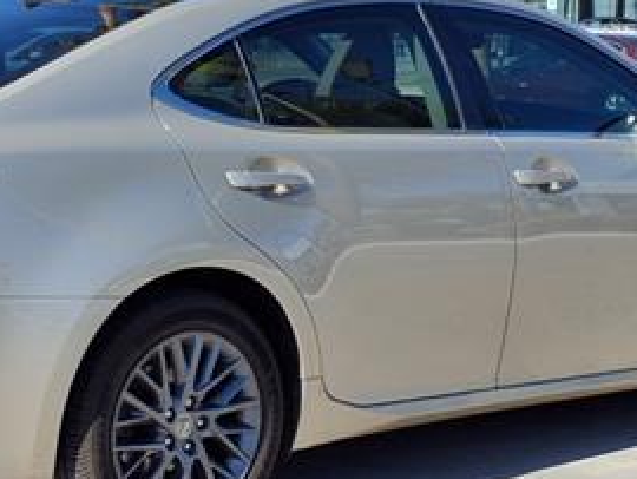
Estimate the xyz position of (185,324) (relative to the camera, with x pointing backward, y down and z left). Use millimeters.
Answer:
(-4506, 240, 376)

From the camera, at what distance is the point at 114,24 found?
4773mm

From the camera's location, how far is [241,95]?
4801 mm

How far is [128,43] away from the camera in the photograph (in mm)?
4643

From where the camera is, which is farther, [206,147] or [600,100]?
[600,100]

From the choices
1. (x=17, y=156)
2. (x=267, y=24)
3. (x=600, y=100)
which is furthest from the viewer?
(x=600, y=100)

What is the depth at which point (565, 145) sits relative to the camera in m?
5.54

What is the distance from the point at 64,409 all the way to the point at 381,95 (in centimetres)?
153

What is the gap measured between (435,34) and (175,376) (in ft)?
5.12

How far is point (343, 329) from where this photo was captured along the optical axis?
486 cm

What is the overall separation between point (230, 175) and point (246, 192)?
71mm

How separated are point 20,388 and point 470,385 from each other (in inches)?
67.3

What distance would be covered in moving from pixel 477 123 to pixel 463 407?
933 mm

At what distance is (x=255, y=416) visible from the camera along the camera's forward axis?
4.75 metres

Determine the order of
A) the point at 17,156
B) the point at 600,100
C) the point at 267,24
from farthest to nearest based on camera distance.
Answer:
the point at 600,100 → the point at 267,24 → the point at 17,156

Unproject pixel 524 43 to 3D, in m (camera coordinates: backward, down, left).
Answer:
(-5.66, -0.68, -0.72)

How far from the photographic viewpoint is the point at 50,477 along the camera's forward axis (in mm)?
4346

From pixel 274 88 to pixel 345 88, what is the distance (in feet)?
0.96

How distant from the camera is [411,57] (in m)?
5.29

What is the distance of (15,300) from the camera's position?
4.11 m

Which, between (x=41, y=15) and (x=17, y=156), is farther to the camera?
(x=41, y=15)

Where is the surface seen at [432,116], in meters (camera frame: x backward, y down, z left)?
(-5.24, -0.40, -0.37)

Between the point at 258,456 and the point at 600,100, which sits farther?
the point at 600,100
